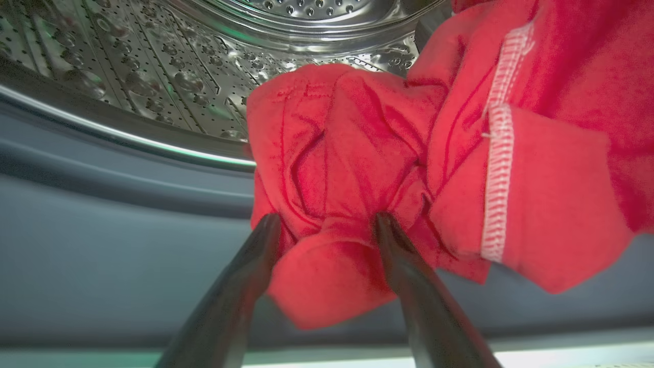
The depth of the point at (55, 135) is 124 mm.
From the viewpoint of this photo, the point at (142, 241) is 118 mm away.
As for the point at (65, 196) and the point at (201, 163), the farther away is the point at (201, 163).
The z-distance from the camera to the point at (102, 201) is 121 mm.
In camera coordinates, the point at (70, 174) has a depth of 119 mm.
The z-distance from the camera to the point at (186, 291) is 112 mm.
